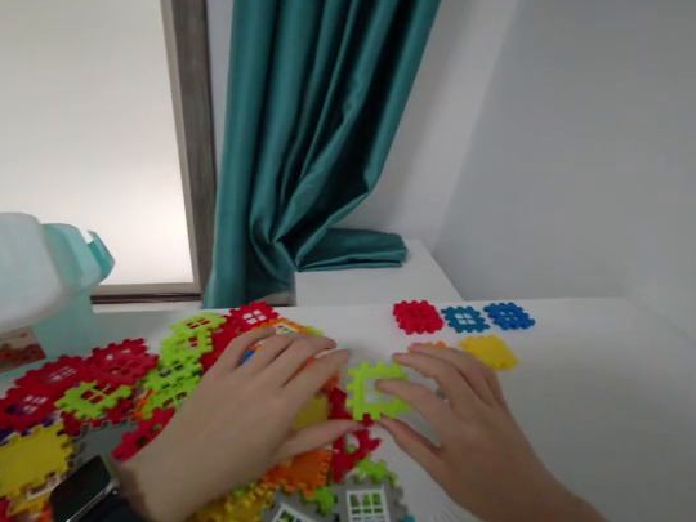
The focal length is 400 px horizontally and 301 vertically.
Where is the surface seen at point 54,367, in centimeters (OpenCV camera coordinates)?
(-29.3, 13.7, 43.6)

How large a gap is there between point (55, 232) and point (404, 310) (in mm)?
435

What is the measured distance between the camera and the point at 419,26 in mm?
650

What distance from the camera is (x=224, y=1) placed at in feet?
2.27

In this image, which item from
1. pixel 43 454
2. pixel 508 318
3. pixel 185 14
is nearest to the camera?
pixel 43 454

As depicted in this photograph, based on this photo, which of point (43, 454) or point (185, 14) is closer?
point (43, 454)

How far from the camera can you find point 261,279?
4.080ft

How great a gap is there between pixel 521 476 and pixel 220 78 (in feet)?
3.20

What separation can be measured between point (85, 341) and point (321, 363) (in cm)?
29.0

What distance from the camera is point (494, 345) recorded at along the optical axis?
1.695 ft

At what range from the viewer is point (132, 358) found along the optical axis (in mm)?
451

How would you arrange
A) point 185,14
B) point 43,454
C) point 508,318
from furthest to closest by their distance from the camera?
point 185,14
point 508,318
point 43,454

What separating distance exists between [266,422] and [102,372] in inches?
9.00

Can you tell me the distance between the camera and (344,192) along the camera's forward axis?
3.309 ft

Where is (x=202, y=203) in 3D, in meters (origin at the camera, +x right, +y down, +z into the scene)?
(-0.402, -0.211, 1.095)

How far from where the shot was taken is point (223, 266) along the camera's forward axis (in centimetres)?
107.2

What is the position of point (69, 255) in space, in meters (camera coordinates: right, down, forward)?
(-0.292, -0.010, 0.428)

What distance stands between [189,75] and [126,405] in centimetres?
82.6

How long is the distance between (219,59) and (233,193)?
39.2 centimetres

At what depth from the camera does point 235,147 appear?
81.0 centimetres

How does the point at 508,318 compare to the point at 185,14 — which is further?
the point at 185,14

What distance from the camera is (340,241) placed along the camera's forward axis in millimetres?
1233
